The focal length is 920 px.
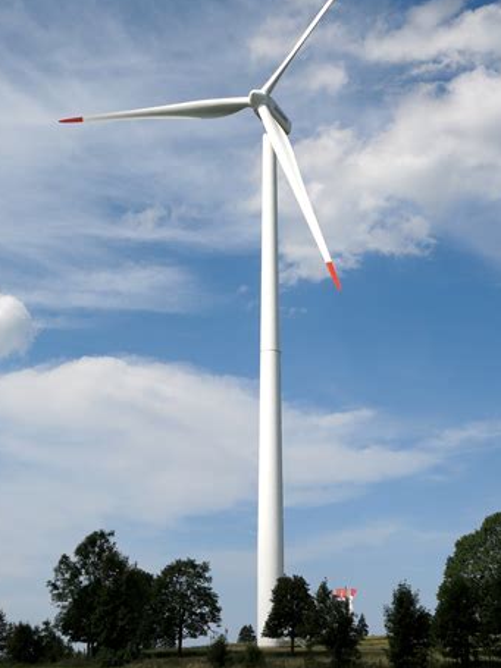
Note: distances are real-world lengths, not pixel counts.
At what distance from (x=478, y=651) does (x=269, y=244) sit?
35.8 meters

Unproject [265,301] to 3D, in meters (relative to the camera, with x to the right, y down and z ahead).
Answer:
(1.24, -2.77, 77.78)

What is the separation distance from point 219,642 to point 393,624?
538 inches

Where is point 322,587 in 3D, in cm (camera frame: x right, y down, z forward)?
(572, 2016, 7419)

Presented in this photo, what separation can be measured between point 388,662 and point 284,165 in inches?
1532

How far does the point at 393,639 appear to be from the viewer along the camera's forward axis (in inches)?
2592

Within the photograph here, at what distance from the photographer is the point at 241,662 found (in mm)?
70422

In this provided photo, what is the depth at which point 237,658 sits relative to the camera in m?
72.1

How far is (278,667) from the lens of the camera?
68.0 metres

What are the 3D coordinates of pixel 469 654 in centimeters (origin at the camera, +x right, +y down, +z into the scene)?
(1593, 2326, 6822)

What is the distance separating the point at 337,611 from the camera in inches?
2807

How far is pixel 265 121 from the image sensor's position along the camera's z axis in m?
77.2

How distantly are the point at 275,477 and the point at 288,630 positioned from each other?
1220 centimetres

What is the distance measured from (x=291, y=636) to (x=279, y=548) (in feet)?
23.4

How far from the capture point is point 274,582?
244 ft

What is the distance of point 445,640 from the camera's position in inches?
2648

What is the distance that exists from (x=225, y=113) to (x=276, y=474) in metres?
30.5

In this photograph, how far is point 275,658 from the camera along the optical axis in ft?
236
